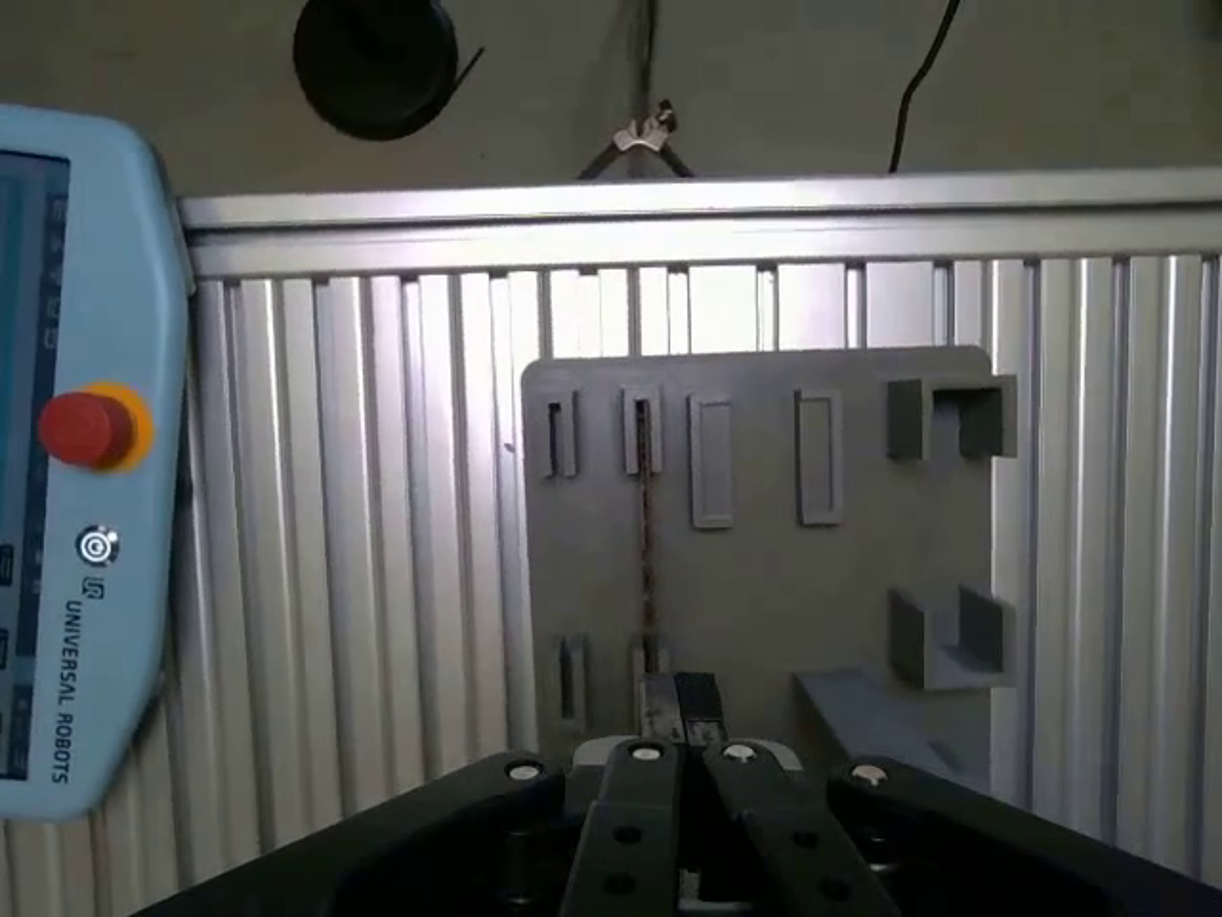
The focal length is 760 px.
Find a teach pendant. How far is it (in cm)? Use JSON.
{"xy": [77, 478], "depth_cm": 30.5}
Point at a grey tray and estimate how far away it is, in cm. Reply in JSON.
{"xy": [764, 572], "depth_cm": 33.6}
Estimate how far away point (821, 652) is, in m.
0.339
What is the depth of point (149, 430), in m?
0.305
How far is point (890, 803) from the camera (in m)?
0.109
